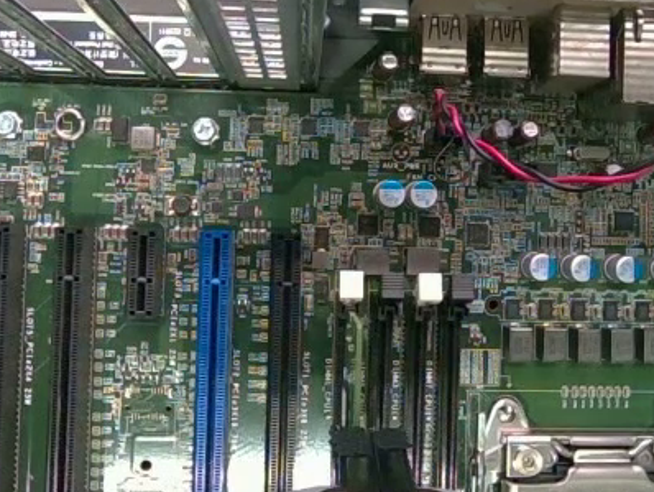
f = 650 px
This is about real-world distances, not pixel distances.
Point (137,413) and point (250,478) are 3.9 centimetres apart.
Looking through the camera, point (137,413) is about 19.6 centimetres away.
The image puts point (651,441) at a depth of 19.8 centimetres.
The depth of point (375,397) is 19.7 centimetres.
